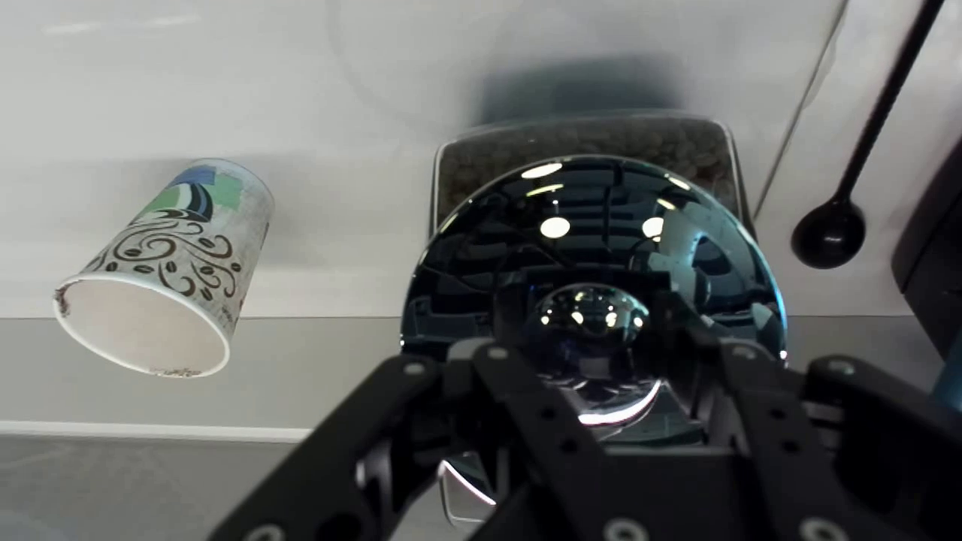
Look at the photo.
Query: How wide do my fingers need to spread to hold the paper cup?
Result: around 80 millimetres
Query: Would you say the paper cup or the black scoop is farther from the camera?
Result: the black scoop
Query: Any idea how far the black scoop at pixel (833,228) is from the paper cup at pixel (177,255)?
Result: around 377 millimetres
